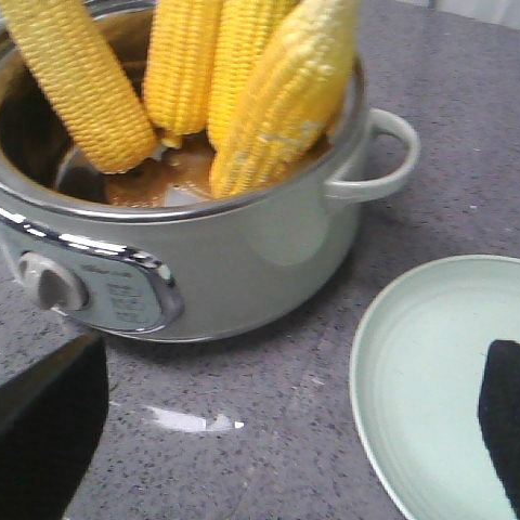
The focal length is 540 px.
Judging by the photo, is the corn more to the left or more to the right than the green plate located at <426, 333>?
left
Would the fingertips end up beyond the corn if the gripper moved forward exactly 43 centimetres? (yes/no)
Yes
